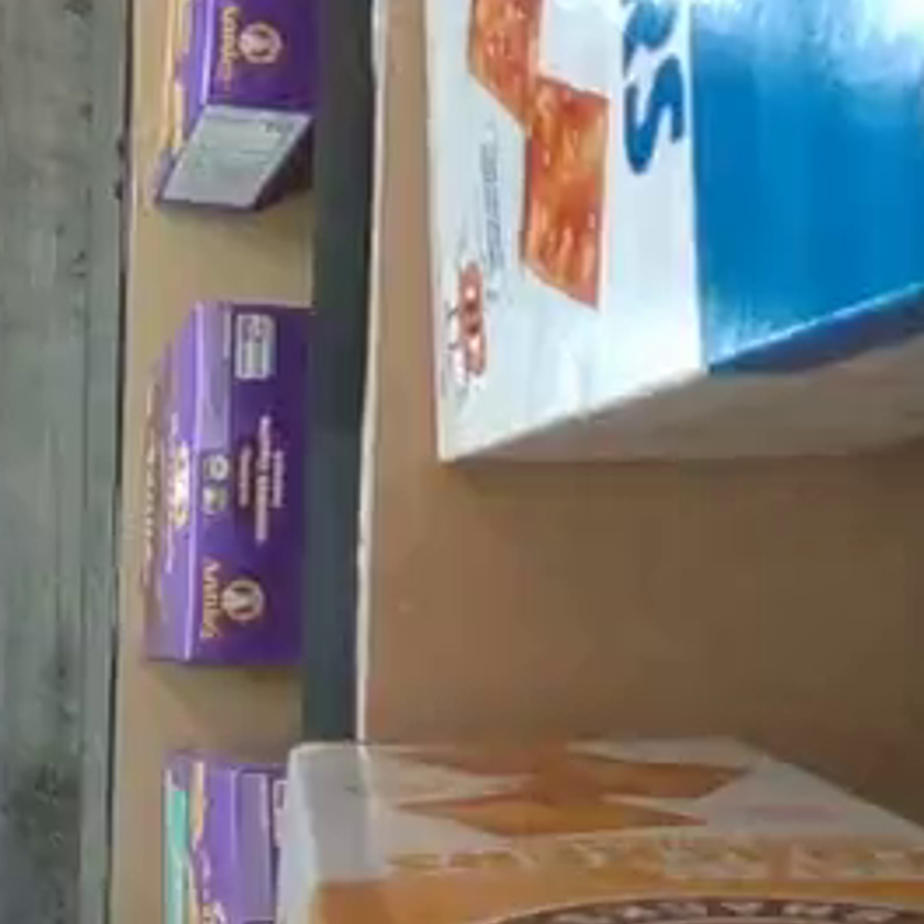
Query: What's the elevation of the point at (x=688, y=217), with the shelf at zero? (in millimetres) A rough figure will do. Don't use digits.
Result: one hundred thirty millimetres
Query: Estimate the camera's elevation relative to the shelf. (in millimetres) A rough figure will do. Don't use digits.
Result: three hundred forty-eight millimetres
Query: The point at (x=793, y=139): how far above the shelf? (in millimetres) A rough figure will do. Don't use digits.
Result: one hundred sixty millimetres
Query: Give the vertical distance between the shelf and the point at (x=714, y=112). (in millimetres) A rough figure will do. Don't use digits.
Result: one hundred thirty-nine millimetres
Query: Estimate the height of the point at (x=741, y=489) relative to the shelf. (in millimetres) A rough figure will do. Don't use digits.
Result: zero millimetres
